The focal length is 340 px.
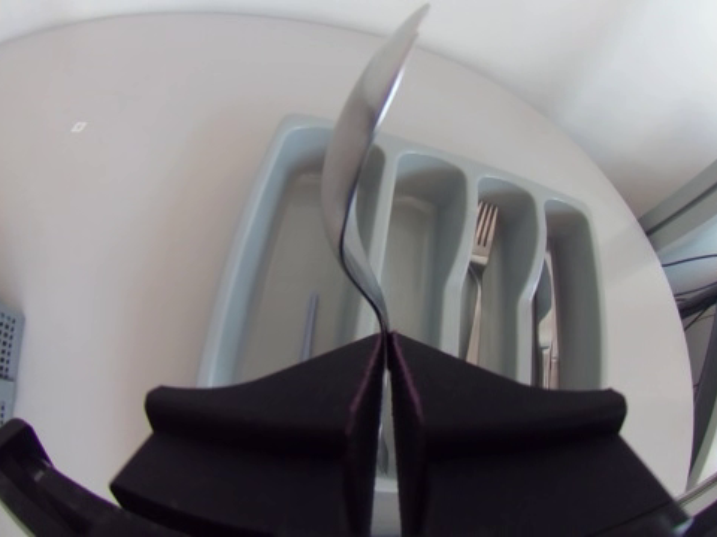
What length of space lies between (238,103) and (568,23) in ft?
1.501

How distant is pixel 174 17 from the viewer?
0.363 metres

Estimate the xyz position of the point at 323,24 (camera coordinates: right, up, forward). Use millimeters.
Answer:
(-60, 350, 397)

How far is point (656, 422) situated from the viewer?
250mm

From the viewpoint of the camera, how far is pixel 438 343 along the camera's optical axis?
228 mm

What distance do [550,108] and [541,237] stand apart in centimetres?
38.7

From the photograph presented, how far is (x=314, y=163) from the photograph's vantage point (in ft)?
0.876

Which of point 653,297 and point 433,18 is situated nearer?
point 653,297

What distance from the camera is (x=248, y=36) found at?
35.9 centimetres

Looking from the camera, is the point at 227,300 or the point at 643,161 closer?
the point at 227,300

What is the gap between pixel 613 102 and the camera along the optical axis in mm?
411

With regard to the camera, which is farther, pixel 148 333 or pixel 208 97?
pixel 208 97

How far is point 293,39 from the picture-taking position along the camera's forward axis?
1.212 feet

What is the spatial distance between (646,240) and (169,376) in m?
0.575

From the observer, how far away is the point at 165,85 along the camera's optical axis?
304mm

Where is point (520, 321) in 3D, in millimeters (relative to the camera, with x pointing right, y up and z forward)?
(125, -43, 241)

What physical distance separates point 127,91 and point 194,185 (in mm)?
193

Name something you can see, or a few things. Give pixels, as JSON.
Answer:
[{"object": "spoon", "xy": [344, 160]}]
